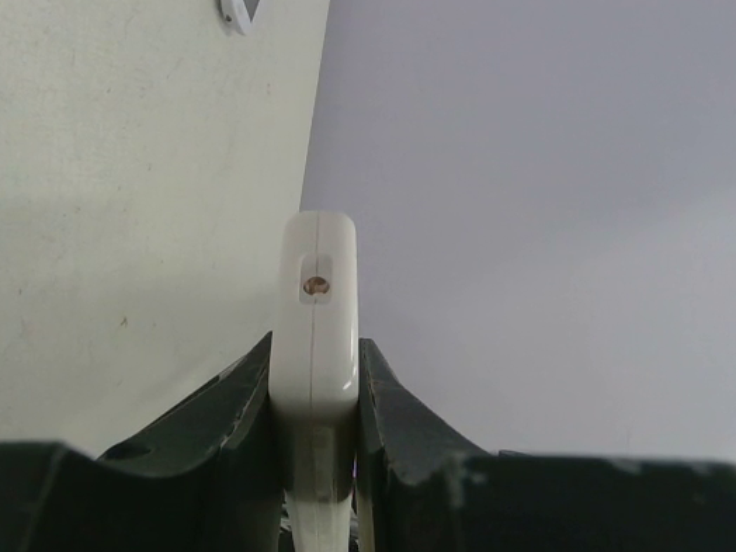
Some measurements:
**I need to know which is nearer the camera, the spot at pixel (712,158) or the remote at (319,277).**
The remote at (319,277).

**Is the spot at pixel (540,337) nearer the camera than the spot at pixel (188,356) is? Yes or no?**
No.

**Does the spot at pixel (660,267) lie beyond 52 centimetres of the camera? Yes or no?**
Yes.

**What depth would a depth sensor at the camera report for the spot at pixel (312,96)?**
About 75.5 centimetres.

